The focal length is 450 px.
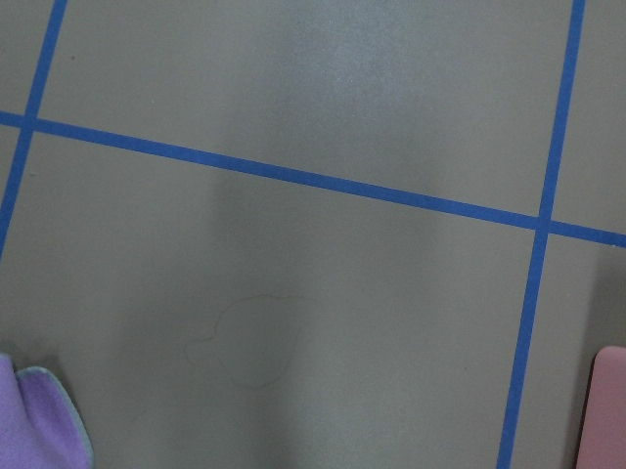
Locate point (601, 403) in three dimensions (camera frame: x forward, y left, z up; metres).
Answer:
(0.316, -0.201, -0.119)

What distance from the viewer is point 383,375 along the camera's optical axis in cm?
33.3

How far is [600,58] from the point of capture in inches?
13.86

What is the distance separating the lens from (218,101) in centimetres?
34.5

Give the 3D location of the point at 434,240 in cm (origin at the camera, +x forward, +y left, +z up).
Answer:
(34.1, -9.1, -0.6)

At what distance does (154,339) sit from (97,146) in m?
0.151

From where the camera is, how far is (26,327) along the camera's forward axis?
0.331 meters

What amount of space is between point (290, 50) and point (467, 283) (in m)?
0.223

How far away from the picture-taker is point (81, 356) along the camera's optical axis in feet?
1.084

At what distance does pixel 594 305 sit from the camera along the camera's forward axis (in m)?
0.339

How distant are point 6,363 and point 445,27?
15.90 inches

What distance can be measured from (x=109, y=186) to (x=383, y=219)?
208 mm

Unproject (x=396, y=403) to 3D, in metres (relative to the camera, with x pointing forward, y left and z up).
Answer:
(0.332, -0.060, -0.125)

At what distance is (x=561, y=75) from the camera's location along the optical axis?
1.151ft

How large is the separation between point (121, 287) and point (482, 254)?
27.0 centimetres

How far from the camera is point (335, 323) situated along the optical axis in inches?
13.20

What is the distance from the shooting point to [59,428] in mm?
317

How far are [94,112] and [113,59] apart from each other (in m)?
0.044
